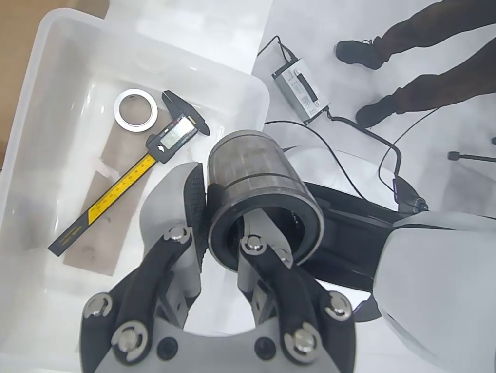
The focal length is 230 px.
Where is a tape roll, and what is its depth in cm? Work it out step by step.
Location: (143, 127)
Edge pixels: (135, 89), (135, 132)
Span in the image = 132 - 89 = 43 px
Actual span ≈ 5.1 cm
Distance from the camera = focal length · actual span / span in the image = 230 · 5.1 / 43 = 27.3 cm
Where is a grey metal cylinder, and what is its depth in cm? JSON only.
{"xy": [250, 172], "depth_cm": 11.7}
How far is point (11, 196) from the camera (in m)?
0.180
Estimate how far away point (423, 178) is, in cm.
125.5
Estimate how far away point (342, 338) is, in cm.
6.4
